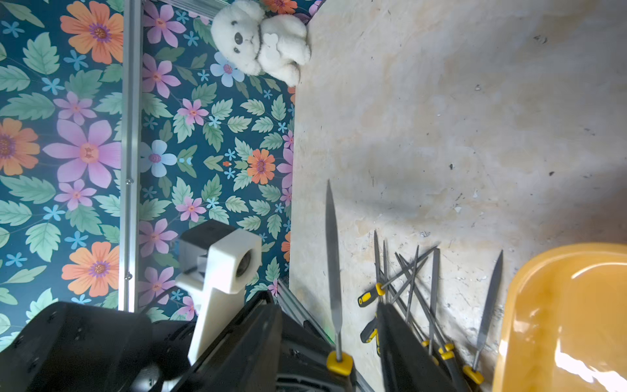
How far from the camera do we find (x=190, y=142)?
22.87 inches

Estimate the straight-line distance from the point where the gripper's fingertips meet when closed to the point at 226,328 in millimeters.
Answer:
101

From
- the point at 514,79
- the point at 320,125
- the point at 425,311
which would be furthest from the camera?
the point at 320,125

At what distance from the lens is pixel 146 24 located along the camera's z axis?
1.677 ft

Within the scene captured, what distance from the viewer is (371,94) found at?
0.374 metres

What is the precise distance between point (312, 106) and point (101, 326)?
1.676ft

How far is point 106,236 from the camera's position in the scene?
1.666ft

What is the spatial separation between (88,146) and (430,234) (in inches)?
27.34

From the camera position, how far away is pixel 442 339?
0.255m

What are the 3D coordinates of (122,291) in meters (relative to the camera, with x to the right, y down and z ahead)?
(-0.449, 0.210, 0.493)

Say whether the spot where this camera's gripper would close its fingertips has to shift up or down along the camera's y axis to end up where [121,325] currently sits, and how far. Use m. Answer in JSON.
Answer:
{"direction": "down", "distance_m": 0.036}

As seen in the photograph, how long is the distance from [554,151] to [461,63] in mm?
128

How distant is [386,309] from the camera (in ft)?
0.268

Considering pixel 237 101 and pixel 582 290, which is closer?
pixel 582 290

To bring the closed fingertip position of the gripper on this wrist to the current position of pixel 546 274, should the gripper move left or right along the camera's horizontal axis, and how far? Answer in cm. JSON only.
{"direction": "right", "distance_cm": 15.0}

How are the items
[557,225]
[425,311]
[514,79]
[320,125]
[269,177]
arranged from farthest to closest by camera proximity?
[269,177]
[320,125]
[425,311]
[514,79]
[557,225]

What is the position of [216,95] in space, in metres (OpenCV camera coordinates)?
(-0.292, -0.246, 0.602)

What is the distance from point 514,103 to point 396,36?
198 millimetres

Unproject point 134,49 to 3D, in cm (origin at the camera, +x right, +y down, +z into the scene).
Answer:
(-41.7, -29.3, 48.5)

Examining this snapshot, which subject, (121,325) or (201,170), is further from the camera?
(201,170)

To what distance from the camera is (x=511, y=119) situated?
21.0 cm

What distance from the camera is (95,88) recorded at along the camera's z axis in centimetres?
47.7

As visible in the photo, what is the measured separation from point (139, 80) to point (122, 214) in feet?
0.927

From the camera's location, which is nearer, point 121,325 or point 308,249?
point 121,325

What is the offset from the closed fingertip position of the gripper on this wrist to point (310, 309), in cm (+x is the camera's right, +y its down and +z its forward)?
(-3.0, 21.9, 44.3)

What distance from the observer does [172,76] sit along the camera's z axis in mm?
547

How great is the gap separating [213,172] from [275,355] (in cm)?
61.4
